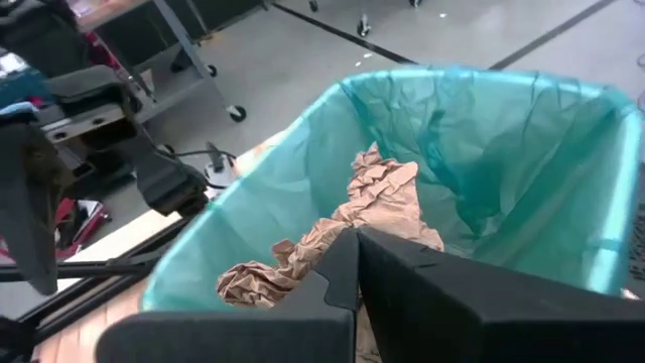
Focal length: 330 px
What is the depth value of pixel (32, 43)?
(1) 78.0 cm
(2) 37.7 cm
2
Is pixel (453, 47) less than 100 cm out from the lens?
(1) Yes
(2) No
2
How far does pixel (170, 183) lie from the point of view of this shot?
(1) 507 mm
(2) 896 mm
1
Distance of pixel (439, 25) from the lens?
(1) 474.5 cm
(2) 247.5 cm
2
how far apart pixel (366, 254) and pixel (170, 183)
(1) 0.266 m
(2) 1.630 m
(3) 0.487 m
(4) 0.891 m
3
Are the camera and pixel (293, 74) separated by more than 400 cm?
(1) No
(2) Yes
1
